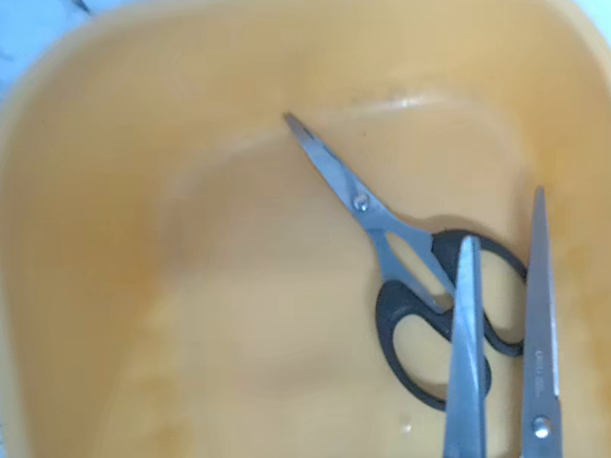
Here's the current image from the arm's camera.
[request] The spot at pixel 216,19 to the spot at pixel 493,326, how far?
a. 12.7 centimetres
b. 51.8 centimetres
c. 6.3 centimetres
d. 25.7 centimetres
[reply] a
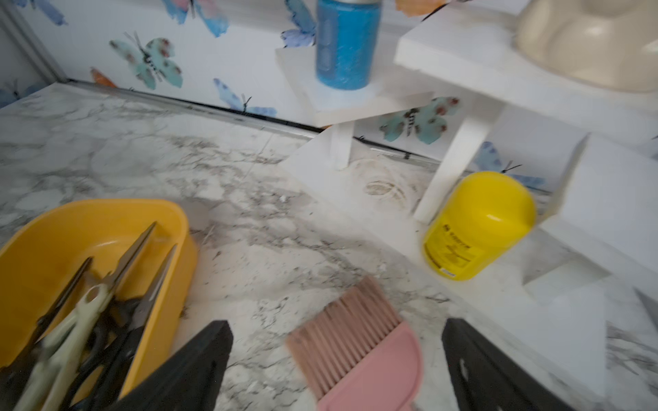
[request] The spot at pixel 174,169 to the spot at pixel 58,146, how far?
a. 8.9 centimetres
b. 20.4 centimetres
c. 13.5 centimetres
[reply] b
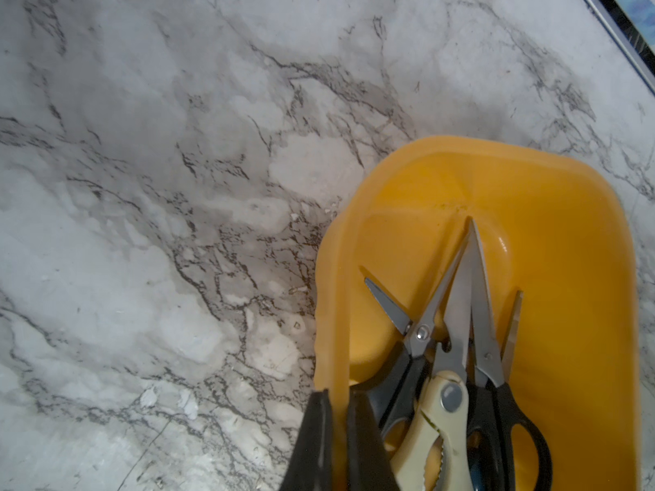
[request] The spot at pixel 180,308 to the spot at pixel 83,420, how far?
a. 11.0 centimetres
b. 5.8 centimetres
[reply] b
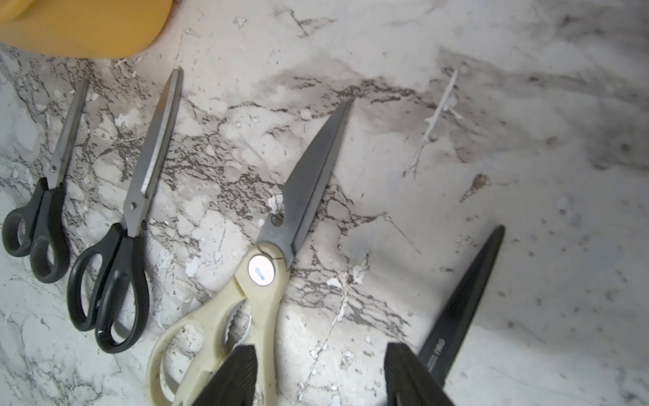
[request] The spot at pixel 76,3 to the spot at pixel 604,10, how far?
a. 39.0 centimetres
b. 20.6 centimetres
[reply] b
